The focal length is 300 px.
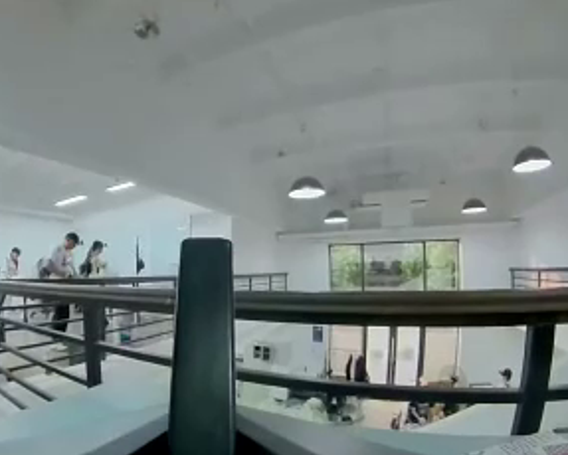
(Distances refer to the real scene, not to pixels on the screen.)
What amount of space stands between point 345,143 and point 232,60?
246.4 cm

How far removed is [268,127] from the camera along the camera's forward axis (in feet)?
15.585

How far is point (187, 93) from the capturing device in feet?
12.292

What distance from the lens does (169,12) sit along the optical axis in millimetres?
2440

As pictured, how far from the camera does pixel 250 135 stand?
16.056 ft

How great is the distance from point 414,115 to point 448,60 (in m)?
1.142

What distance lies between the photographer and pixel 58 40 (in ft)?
6.603

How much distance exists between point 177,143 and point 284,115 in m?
1.679

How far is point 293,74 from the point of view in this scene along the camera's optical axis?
12.345 feet

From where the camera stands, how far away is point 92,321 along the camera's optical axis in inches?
37.54

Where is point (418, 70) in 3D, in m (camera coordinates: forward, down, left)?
(3.661, -2.007, -1.790)

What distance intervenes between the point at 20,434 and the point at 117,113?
10.886 feet

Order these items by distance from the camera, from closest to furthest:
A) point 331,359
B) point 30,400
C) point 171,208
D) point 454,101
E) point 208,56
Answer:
point 30,400 → point 208,56 → point 454,101 → point 171,208 → point 331,359

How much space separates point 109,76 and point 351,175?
4758mm

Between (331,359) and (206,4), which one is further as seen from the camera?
(331,359)

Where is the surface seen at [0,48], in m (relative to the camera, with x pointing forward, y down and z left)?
(1.552, -1.586, 2.179)

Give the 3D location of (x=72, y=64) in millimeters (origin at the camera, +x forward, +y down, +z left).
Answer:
(2211, -1649, 1918)

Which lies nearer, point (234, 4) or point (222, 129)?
point (234, 4)

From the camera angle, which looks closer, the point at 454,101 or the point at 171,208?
the point at 454,101

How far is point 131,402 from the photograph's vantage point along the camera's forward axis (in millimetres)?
562

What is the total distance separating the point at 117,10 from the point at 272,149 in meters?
3.454

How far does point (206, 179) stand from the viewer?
459.0 centimetres

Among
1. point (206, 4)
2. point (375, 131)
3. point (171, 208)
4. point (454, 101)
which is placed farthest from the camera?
point (171, 208)
